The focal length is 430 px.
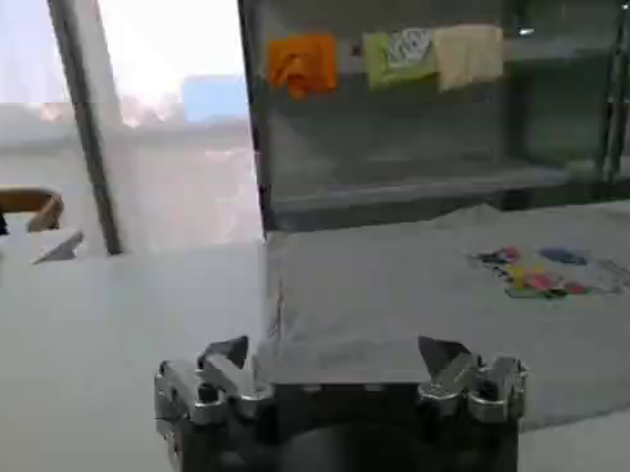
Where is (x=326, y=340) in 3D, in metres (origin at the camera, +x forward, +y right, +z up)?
(0.382, 0.010, -0.095)

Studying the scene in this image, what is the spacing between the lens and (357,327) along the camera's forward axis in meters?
0.40

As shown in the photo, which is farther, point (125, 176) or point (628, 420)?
point (125, 176)

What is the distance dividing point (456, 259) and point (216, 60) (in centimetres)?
142.5

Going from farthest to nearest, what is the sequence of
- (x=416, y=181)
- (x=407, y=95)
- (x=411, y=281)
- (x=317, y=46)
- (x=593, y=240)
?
(x=407, y=95), (x=416, y=181), (x=317, y=46), (x=593, y=240), (x=411, y=281)

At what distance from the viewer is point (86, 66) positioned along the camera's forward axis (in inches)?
63.77

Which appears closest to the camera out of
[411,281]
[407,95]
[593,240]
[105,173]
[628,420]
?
[628,420]

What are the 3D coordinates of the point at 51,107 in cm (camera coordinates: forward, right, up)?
(166.2, -104.7, 51.2)

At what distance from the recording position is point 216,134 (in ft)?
5.64

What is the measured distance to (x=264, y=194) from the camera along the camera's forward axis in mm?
1099

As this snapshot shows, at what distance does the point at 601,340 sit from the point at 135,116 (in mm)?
1734

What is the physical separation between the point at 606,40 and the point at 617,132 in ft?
0.79

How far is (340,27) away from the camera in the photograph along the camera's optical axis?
147.8 cm

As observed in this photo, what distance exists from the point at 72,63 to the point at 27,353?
1575 millimetres

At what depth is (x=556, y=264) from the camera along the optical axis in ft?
1.64

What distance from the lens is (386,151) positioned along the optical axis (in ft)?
5.20

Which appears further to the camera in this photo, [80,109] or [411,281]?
[80,109]

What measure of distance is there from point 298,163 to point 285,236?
91.9 cm

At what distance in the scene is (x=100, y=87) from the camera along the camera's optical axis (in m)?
1.65

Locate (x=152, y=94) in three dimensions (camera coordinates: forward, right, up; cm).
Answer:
(166.2, -64.4, 55.9)

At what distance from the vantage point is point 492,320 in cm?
39.6

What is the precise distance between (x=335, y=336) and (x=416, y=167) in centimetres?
118.2

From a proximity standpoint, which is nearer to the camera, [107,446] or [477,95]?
[107,446]
